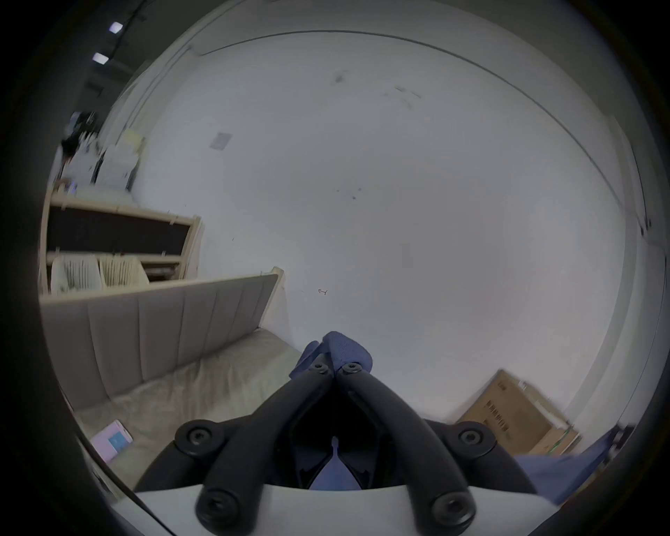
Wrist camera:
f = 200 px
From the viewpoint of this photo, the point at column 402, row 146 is 98.6 centimeters away.
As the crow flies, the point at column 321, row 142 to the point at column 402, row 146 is 49.9 centimeters.
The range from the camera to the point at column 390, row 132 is 99.7 centimeters.
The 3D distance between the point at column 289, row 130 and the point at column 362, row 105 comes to 53.6 centimeters.
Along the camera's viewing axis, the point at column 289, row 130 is 114.4 centimeters out.
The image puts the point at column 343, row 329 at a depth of 109.8 centimeters.
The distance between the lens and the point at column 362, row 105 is 102.8 centimeters.
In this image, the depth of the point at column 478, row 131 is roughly 85.7 centimeters.
